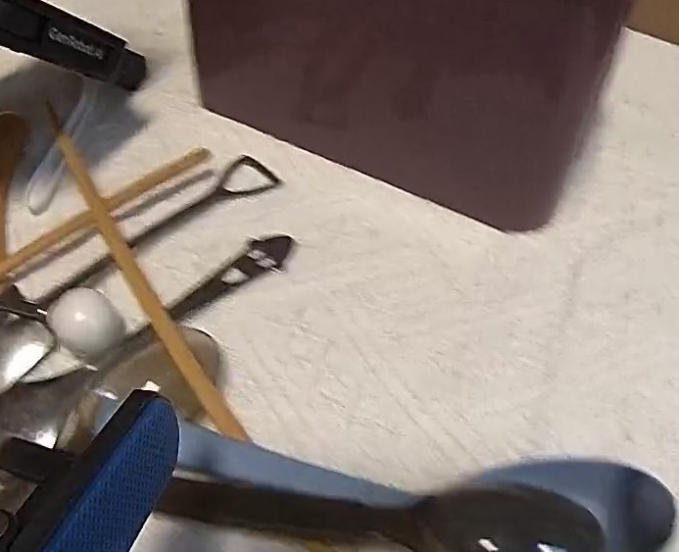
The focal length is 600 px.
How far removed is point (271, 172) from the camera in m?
0.249

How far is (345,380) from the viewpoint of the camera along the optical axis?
0.184 metres

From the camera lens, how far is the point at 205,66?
25.8 centimetres

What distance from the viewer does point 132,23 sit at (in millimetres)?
339

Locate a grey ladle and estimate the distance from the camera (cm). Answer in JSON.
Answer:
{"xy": [279, 470], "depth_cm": 15.1}

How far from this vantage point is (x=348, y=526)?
14.3 centimetres

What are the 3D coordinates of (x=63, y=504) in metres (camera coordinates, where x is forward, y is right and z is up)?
(0.080, -0.042, -0.034)

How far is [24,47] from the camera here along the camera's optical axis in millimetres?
181

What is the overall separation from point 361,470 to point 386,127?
12.7cm

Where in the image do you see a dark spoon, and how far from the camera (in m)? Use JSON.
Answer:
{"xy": [505, 533], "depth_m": 0.139}

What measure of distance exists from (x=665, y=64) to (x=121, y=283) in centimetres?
34.1

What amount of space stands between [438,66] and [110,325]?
0.139 meters

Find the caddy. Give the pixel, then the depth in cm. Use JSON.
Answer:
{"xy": [407, 43], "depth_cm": 19.4}

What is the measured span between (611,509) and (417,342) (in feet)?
0.268

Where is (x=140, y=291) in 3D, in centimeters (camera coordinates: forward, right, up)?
(18.4, -6.3, -0.6)

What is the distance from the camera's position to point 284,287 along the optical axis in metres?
0.208

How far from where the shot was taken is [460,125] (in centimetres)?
20.5

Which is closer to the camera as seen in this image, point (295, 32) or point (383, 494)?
point (383, 494)

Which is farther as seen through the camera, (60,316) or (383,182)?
(383,182)

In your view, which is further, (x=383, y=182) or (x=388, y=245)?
(x=383, y=182)
